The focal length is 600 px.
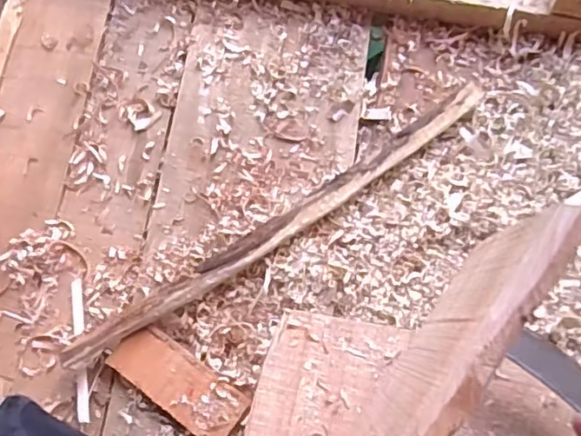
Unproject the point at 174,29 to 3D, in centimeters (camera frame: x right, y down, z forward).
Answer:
(-11.6, -18.9, 59.6)

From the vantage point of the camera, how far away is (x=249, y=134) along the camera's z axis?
569 mm

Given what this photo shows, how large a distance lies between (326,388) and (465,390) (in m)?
0.176

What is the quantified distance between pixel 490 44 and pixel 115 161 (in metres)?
0.385

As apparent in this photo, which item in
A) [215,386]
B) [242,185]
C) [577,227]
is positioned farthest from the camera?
[242,185]

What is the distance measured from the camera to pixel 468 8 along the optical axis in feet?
1.887

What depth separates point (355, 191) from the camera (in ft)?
1.768

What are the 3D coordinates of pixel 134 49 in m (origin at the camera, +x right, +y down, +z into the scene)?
(-0.155, -0.166, 0.590)

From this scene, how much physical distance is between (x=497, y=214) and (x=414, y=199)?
75 mm

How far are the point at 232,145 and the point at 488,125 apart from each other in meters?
0.245

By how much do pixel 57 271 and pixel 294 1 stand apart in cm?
34.7

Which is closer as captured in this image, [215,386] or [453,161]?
[215,386]

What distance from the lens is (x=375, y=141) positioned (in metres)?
0.574

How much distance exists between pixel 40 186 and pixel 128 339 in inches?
6.60

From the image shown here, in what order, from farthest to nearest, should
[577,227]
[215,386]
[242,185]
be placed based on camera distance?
[242,185], [215,386], [577,227]

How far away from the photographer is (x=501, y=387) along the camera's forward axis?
1.146 feet

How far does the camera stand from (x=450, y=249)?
53.4cm

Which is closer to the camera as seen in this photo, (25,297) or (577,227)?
(577,227)

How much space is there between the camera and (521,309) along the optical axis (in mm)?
188

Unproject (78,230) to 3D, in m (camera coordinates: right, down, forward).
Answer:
(-0.192, 0.011, 0.542)

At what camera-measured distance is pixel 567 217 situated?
0.194 meters

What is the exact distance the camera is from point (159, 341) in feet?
1.648
